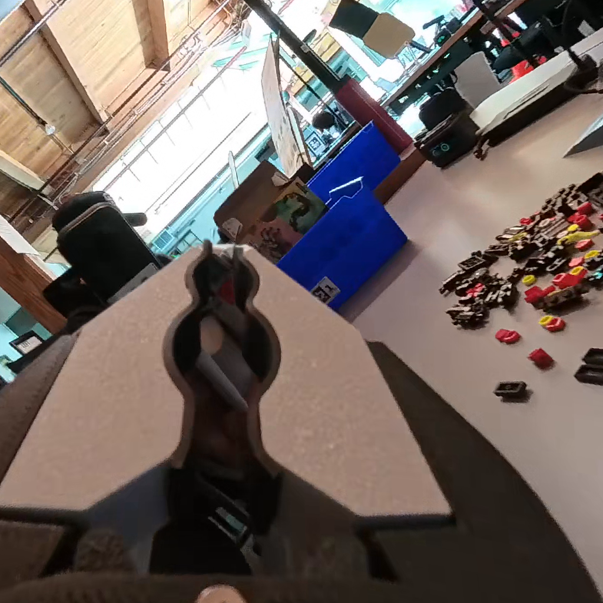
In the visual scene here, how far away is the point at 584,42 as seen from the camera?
751 millimetres

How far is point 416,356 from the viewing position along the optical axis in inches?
15.52

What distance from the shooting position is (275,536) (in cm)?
33.3

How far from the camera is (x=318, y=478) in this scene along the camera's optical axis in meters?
0.070

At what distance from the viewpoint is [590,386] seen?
0.248m

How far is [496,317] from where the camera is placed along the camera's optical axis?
0.352 metres

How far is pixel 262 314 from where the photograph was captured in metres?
0.102

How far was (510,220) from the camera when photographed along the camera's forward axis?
46.0 centimetres

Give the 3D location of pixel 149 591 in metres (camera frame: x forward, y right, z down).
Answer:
(0.051, -0.017, 0.032)

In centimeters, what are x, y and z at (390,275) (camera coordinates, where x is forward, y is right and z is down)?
(59.3, 9.8, -3.1)

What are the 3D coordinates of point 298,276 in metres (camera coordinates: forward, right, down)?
(0.630, -0.011, -0.032)

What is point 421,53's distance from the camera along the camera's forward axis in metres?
4.075
